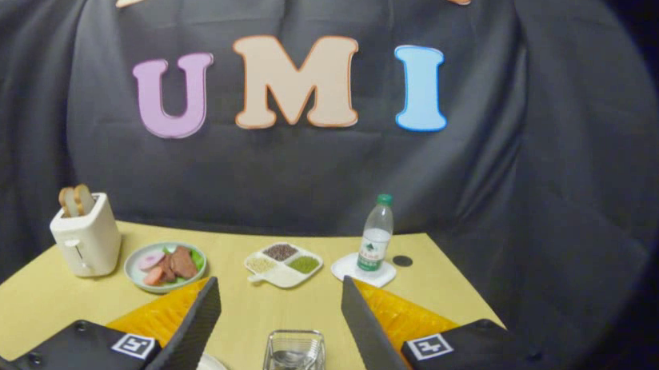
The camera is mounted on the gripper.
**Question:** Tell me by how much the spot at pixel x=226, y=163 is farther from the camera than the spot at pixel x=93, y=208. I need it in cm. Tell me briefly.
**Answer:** Around 31.4 centimeters deeper.

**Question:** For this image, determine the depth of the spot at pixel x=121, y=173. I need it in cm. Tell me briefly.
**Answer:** 71.6 centimeters, roughly.

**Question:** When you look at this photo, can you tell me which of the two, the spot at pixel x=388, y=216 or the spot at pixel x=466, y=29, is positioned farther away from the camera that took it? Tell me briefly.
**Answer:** The spot at pixel x=466, y=29 sits farther back.

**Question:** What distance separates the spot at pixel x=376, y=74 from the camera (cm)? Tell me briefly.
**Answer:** Around 69.6 centimeters.

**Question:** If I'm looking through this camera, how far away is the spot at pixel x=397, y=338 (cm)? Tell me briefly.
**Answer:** Somewhere near 8.4 centimeters.

